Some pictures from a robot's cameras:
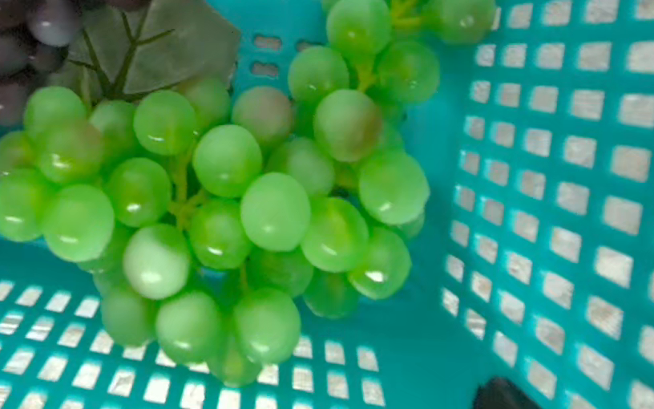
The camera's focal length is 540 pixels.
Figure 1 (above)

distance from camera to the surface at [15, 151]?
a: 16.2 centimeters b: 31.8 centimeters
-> a
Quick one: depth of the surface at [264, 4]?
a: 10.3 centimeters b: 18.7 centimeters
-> b
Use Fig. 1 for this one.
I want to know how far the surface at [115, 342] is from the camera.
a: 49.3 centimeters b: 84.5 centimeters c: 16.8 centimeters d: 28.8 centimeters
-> c
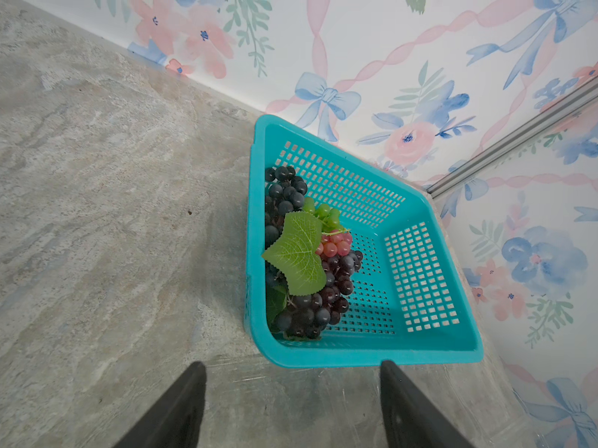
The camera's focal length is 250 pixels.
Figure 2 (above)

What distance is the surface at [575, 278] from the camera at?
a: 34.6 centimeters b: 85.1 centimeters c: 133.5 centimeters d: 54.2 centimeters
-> d
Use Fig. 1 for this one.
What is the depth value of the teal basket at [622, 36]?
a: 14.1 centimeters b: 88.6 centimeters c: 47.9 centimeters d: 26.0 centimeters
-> a
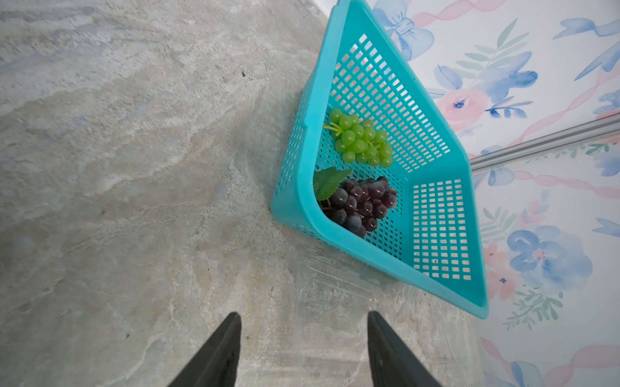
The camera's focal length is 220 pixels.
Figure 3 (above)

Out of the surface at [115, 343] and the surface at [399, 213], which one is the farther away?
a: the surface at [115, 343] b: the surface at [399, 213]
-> b
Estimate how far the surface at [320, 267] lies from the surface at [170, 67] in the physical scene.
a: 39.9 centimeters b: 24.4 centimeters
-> b
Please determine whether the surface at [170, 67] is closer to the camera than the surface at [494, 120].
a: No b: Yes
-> b
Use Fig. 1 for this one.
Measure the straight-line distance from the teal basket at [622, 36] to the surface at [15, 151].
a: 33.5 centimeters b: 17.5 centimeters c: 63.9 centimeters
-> b
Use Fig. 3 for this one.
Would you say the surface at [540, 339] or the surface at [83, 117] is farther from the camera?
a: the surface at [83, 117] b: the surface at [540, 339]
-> b
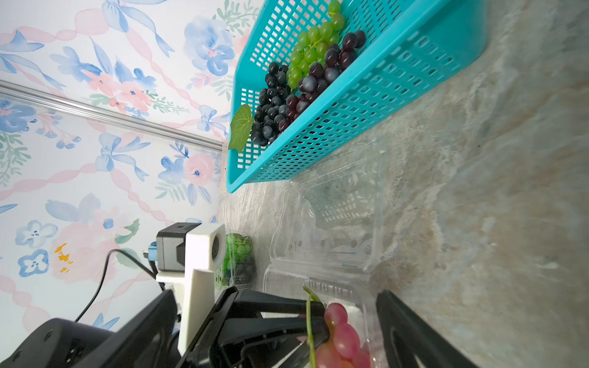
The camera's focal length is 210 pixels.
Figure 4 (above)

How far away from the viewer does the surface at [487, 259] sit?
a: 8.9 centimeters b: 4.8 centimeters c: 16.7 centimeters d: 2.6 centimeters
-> c
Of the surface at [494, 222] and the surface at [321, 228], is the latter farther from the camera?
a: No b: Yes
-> b
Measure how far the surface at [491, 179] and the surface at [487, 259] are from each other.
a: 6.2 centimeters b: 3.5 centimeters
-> a
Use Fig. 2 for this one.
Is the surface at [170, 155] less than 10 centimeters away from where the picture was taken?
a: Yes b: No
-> b
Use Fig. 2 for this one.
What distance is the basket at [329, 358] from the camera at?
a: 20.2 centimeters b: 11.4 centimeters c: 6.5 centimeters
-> a
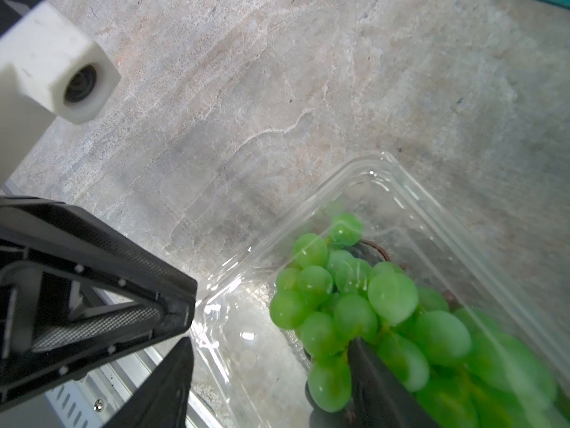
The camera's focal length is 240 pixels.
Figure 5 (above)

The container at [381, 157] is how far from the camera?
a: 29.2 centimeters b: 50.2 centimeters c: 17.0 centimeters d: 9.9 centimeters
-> c
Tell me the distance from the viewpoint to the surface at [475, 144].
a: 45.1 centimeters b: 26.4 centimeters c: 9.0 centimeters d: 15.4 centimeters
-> d
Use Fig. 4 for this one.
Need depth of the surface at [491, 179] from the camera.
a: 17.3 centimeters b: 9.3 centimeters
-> a
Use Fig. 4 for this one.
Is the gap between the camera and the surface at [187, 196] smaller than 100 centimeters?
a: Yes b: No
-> a
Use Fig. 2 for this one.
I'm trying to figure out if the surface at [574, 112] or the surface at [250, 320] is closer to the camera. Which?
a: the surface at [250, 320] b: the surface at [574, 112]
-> a
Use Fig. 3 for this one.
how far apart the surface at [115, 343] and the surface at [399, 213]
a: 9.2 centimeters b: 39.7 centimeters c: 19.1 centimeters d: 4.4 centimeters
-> b
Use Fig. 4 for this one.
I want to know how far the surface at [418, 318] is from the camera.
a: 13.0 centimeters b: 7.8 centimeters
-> b
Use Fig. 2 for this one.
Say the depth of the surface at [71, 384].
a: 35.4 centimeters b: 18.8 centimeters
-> b
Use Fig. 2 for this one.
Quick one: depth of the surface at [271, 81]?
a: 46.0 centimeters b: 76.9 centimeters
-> a
